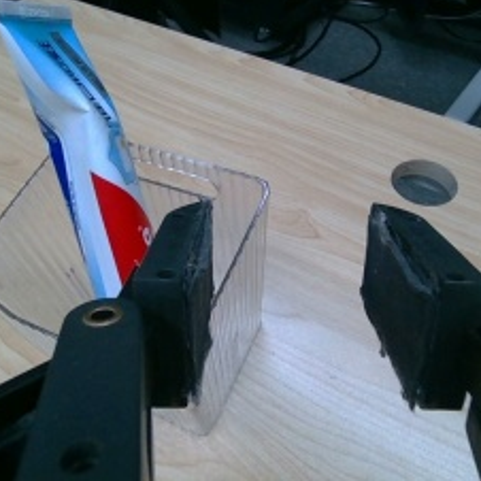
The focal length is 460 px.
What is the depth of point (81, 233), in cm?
21.0
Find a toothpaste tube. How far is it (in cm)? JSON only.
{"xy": [81, 152], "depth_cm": 19.6}
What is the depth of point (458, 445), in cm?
23.8
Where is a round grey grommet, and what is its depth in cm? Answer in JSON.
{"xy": [422, 181], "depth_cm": 36.6}
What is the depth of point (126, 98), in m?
0.440
